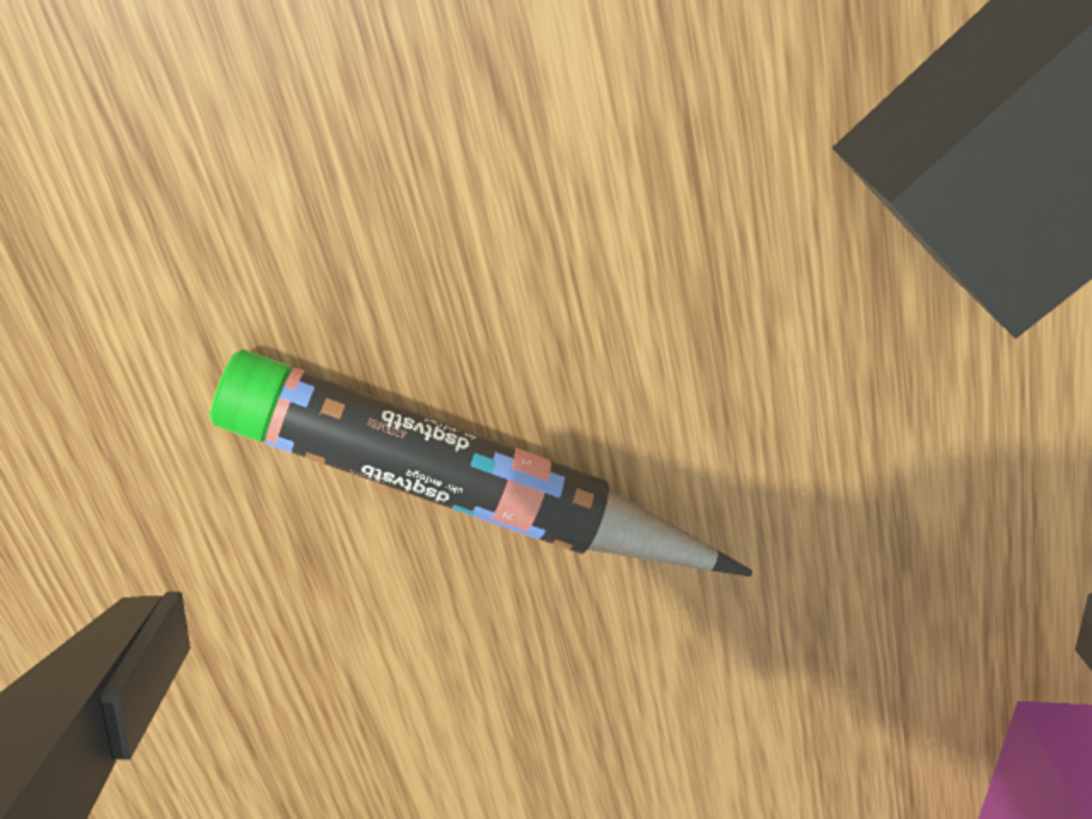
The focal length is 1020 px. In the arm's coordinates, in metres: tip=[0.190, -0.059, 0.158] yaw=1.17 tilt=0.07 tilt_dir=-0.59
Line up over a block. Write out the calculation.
Block: at (993, 156)
Going straight down, the gripper lands at: (605, 324)
Gap right in the picture ≈ 0.054 m
Gap up in the picture ≈ 0.041 m
Picture right, in the arm's axes = (cos(yaw), sin(yaw)) = (cos(1.17), sin(1.17)) = (0.390, 0.921)
Picture up, in the arm's axes = (-sin(yaw), cos(yaw)) = (-0.921, 0.390)
Move = gap right × picture right + gap up × picture up = 0.054 × (0.390, 0.921) + 0.041 × (-0.921, 0.390) = (-0.017, 0.066) m
New position = tip + move = (0.190, -0.059) + (-0.017, 0.066) = (0.173, 0.007) m
Distance to move = √((-0.017)² + 0.066²) = 0.068 m
Lined up already (within 0.02 m)? 0.068 ≥ 0.02, so no
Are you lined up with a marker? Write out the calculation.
Marker: at (446, 464)
Going straight down, the gripper lands at: (605, 324)
Gap right in the picture ≈ -0.031 m
Gap up in the picture ≈ -0.024 m
Picture right, in the arm's axes = (cos(yaw), sin(yaw)) = (cos(1.17), sin(1.17)) = (0.390, 0.921)
Picture up, in the arm's axes = (-sin(yaw), cos(yaw)) = (-0.921, 0.390)
Move = gap right × picture right + gap up × picture up = -0.031 × (0.390, 0.921) + (-0.024) × (-0.921, 0.390) = (0.010, -0.038) m
New position = tip + move = (0.190, -0.059) + (0.010, -0.038) = (0.200, -0.097) m
Distance to move = √(0.010² + (-0.038)²) = 0.039 m
Lined up (within 0.02 m)? 0.039 ≥ 0.02, so no
